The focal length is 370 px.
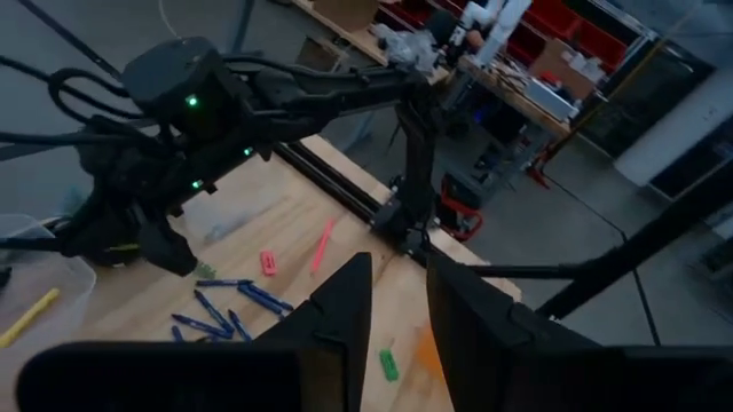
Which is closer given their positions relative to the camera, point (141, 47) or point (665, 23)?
point (141, 47)

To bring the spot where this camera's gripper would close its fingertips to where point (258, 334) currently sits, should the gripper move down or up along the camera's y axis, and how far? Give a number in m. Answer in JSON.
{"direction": "down", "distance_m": 0.169}

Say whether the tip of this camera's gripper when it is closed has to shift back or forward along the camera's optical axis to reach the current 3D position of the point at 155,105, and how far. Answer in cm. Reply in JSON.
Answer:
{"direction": "forward", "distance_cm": 17.5}

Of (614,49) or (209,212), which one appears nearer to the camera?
(209,212)

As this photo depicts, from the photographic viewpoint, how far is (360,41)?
2.18 meters

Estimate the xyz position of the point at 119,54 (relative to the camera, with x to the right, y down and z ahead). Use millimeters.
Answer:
(-1603, -998, 2360)

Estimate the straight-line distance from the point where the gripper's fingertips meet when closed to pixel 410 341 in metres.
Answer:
0.62

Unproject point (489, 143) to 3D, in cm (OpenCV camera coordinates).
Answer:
(108.7, -59.3, 333.5)

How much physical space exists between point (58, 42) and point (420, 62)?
215.2cm

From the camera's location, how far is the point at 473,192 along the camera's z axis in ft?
8.32

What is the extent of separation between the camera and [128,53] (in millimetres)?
2416

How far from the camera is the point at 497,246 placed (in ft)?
9.44

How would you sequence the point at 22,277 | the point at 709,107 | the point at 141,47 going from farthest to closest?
the point at 709,107
the point at 141,47
the point at 22,277

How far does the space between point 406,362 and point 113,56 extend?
105.40 inches

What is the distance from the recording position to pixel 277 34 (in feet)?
12.45

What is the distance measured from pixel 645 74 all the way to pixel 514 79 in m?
4.27

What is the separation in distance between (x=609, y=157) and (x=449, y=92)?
4716mm

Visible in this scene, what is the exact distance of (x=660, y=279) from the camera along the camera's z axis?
13.132 ft

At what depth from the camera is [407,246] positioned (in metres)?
0.85

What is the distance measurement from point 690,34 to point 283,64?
6.31m

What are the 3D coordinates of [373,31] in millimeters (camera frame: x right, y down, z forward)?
(32, -1148, 2381)

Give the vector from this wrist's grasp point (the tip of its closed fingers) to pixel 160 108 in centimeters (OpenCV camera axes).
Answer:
(-17.2, -9.8, 17.8)

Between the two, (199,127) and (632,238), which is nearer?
(199,127)

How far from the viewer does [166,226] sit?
1.093ft

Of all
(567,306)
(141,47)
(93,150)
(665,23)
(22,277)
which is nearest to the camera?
(93,150)

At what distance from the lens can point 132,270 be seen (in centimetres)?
52.6

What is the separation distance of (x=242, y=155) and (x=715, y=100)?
257.70 inches
